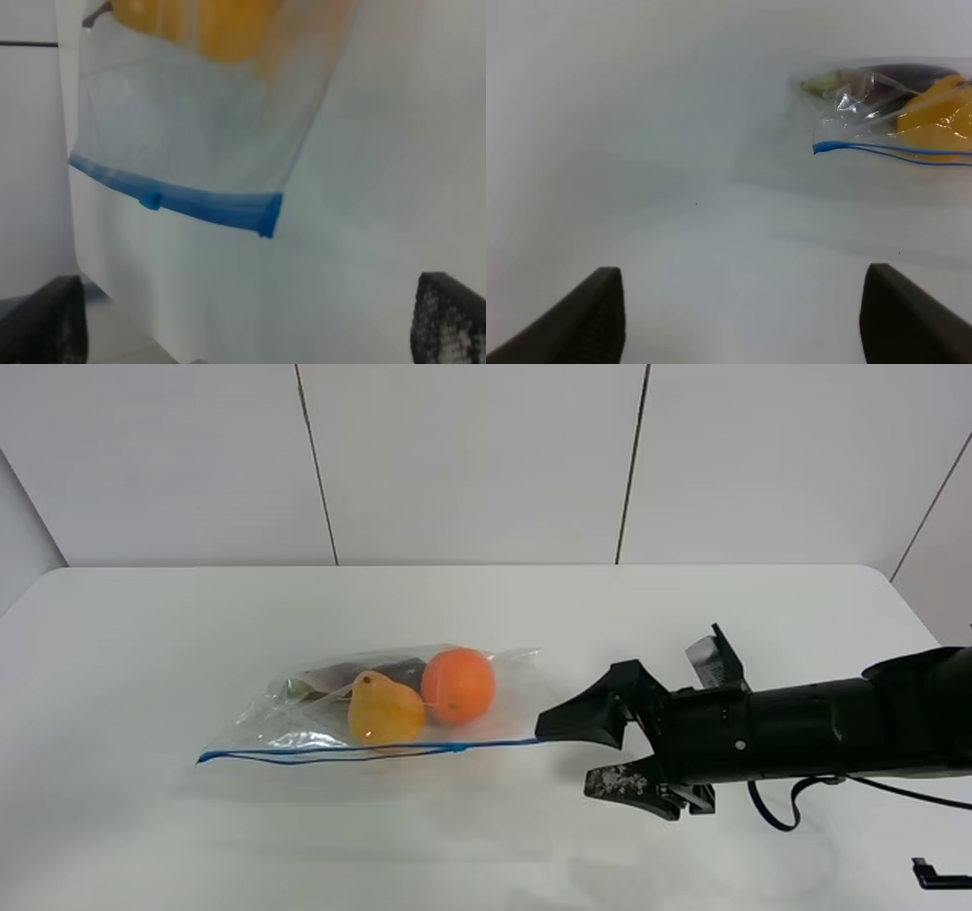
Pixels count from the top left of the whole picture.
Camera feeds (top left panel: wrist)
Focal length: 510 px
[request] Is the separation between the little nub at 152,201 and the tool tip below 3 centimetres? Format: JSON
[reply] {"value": false}
